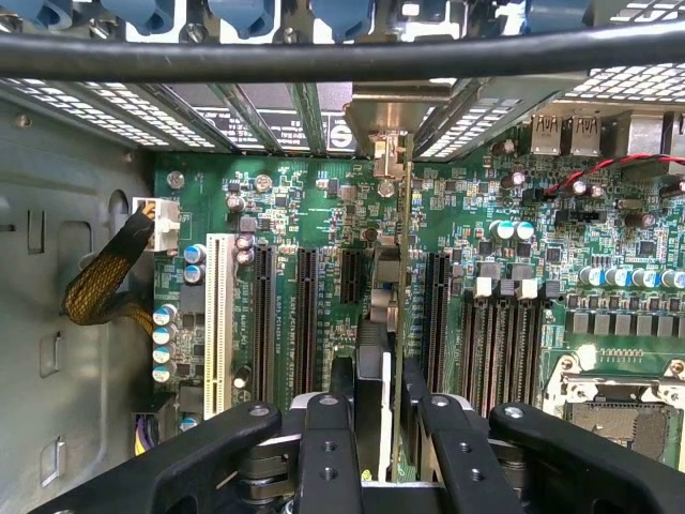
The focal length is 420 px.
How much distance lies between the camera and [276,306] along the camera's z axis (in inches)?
8.01

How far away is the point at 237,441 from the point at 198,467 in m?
0.010

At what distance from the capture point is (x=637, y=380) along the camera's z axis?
205 mm

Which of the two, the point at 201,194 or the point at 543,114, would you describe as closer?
the point at 543,114

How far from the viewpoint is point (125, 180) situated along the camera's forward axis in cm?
18.8

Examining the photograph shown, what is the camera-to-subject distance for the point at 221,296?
0.193 metres

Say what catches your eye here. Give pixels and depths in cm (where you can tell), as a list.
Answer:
- gpu (391, 322)
- motherboard (599, 231): 20.2 cm

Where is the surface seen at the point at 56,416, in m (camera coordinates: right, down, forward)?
(-0.101, 0.055, 0.148)

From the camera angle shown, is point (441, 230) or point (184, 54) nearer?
point (184, 54)

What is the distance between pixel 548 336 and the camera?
0.673 ft

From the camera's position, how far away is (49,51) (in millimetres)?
71

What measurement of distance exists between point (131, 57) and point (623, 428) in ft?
0.827

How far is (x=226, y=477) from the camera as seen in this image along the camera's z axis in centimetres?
9.5

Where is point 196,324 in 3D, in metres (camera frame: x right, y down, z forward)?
(-0.070, 0.030, 0.203)

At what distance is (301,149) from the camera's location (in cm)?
18.9

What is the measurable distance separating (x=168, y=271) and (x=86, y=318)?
0.064m

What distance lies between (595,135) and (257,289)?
168mm

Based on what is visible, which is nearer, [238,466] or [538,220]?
[238,466]
